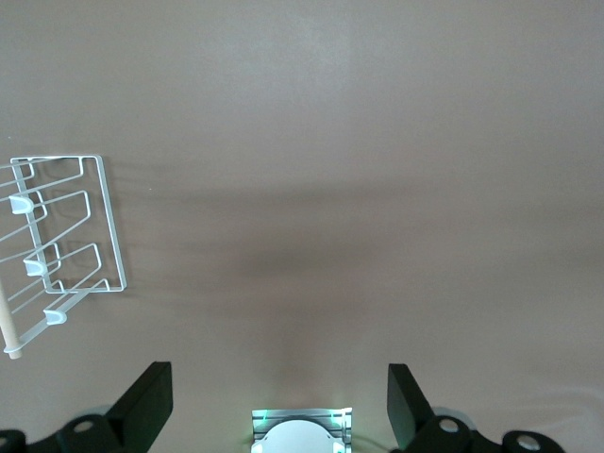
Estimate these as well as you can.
I need the depth offset of point (279, 440) relative to point (36, 188), please. Answer: approx. 14.8 cm
which one closer to camera, point (92, 360) or the rack near (39, 268)? Answer: the rack near (39, 268)
Where along the depth axis is point (415, 58), counting from the camera? Answer: approx. 51.4 cm
Point (35, 152) to the rack near (39, 268), how far? Answer: approx. 21.7 cm
Quick one: depth of point (245, 20)? Answer: approx. 49.8 cm
What's the camera's distance to point (35, 152)? Answer: approx. 55.3 cm
